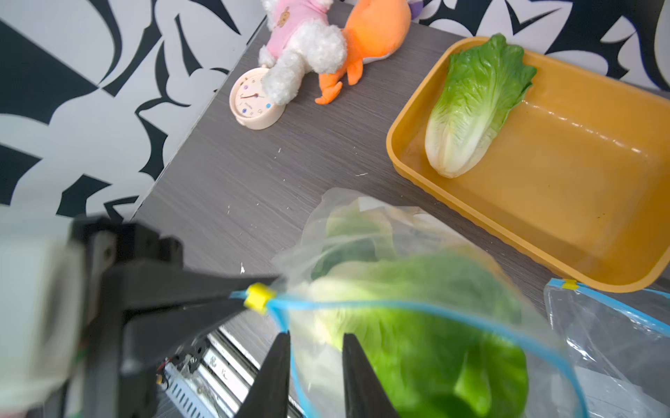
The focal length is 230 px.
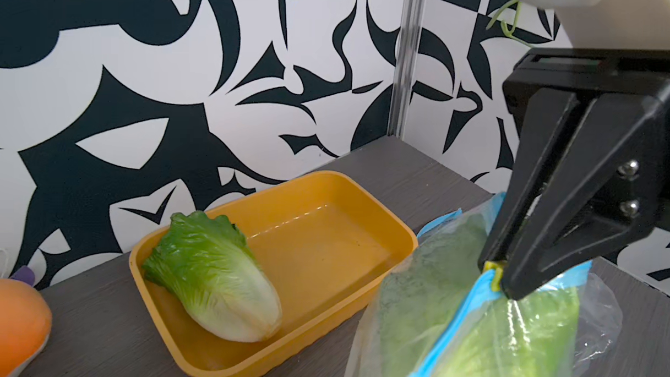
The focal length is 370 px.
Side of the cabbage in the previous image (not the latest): right.
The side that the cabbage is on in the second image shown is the left.
